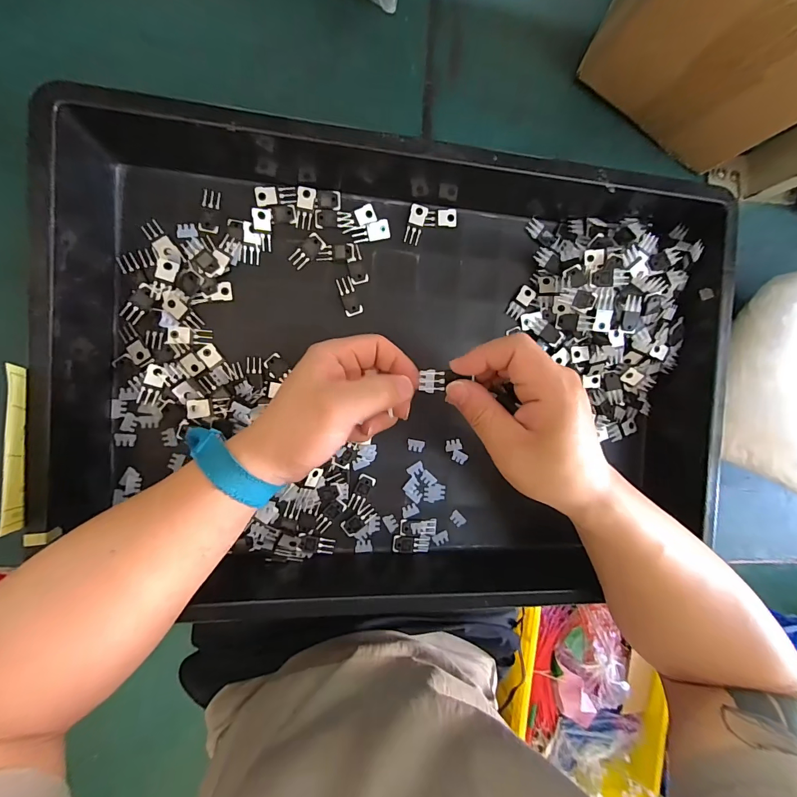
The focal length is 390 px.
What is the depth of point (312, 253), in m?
0.35
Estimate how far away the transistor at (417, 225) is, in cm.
36.1
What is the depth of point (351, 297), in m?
0.35
